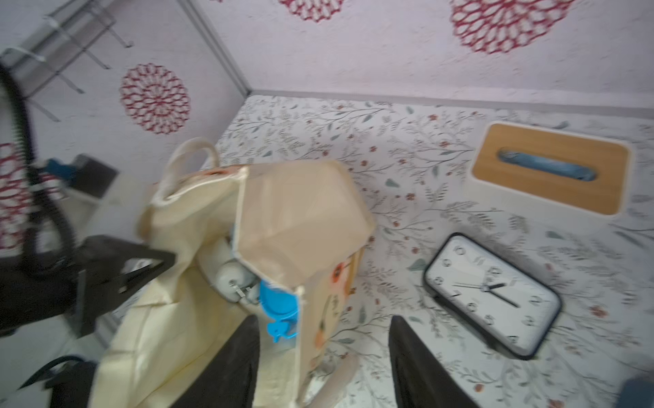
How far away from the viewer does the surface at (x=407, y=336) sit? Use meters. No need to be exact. 0.08 m
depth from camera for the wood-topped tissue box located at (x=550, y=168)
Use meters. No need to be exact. 0.34 m
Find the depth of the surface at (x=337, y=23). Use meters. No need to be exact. 0.52 m
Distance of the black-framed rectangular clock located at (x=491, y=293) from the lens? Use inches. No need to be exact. 13 in
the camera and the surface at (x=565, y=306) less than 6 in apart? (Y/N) N
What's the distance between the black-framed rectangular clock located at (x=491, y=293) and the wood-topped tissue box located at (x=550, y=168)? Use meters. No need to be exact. 0.20 m
